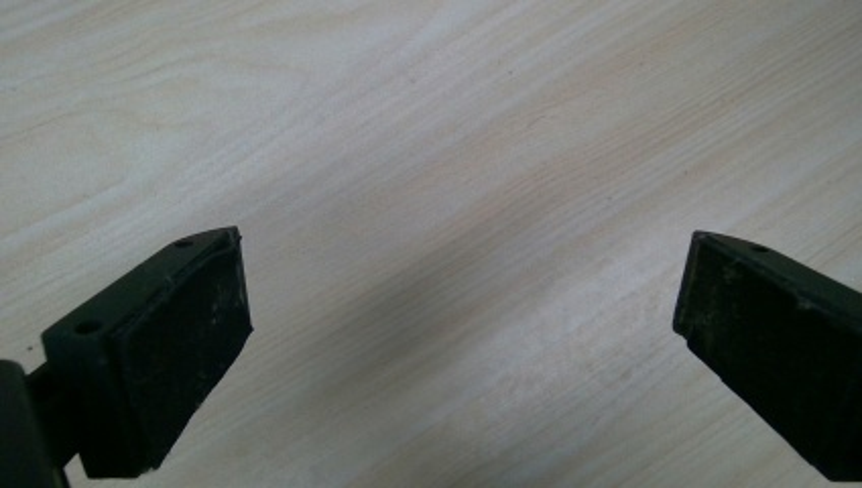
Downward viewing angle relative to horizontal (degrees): 80 deg
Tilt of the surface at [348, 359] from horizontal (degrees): 0 deg
